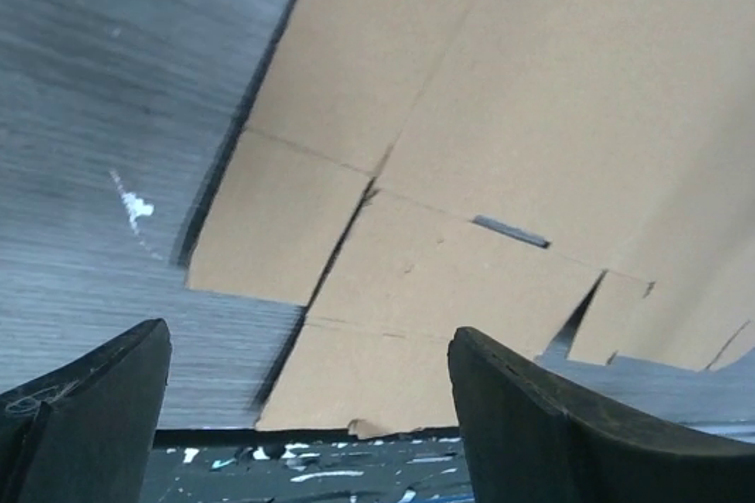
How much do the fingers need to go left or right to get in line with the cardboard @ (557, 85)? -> About 10.2 centimetres to the right, I think.
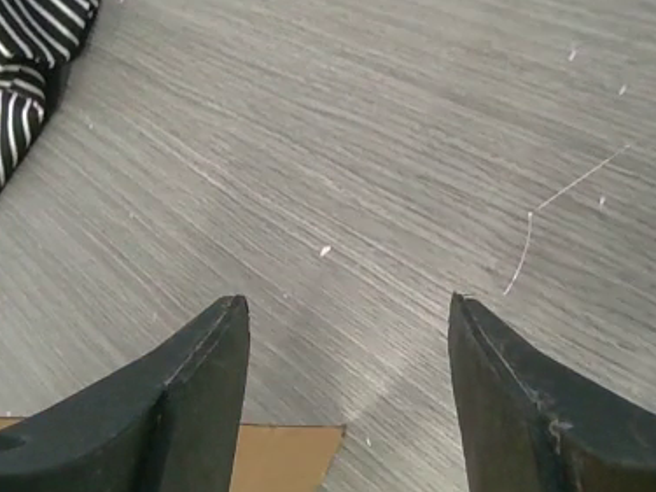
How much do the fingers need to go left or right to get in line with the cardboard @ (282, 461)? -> About 2.4 centimetres to the left, I think.
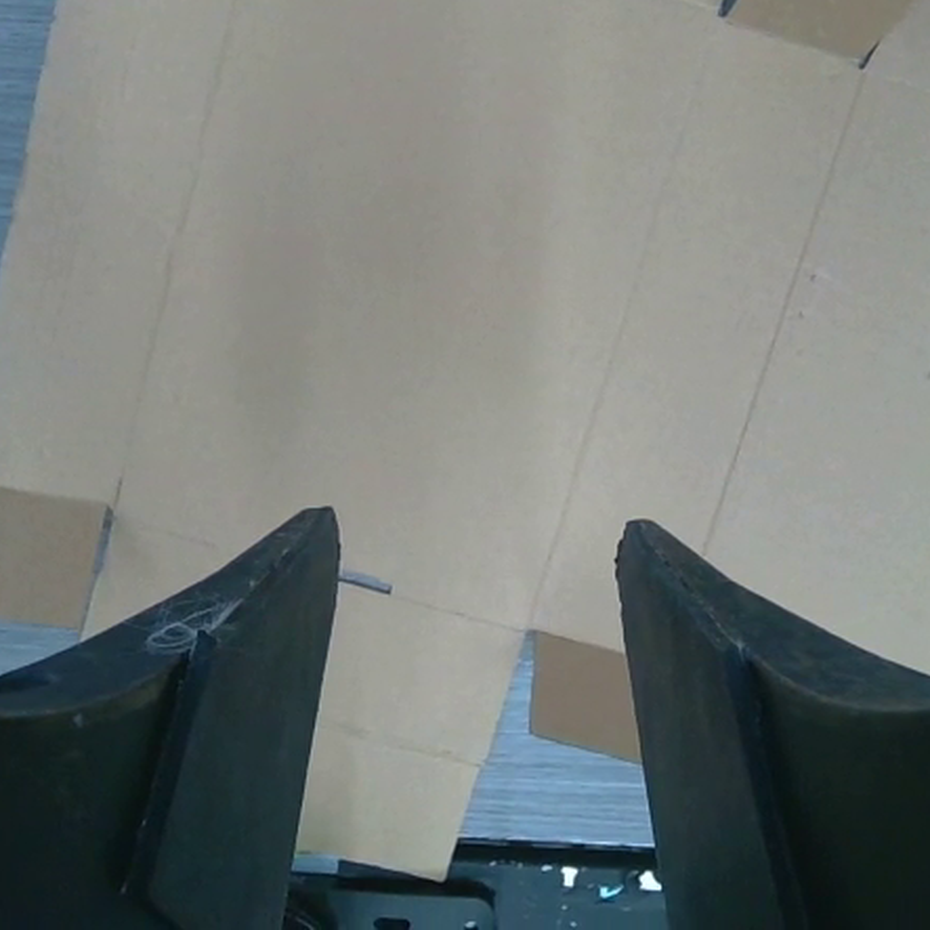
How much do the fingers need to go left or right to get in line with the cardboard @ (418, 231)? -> About 2.4 centimetres to the left, I think.
